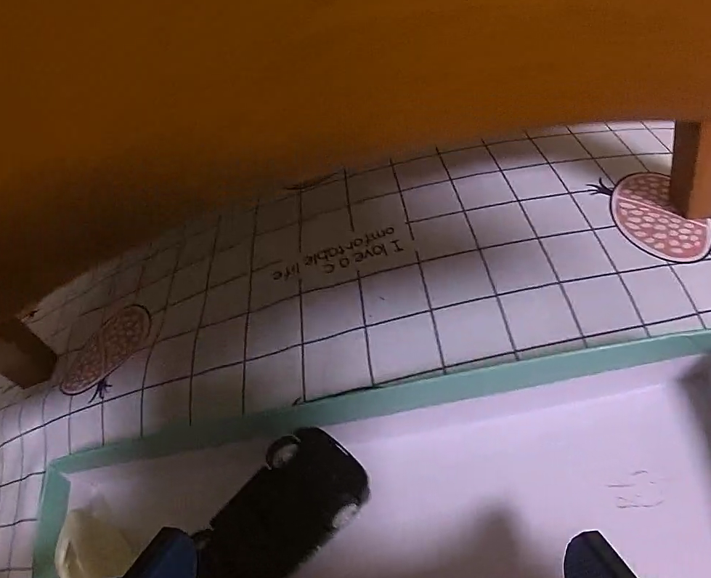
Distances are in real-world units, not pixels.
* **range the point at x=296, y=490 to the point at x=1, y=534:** 23.2 centimetres
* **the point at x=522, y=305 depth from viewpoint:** 18.0 centimetres
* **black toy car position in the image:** x=281, y=534
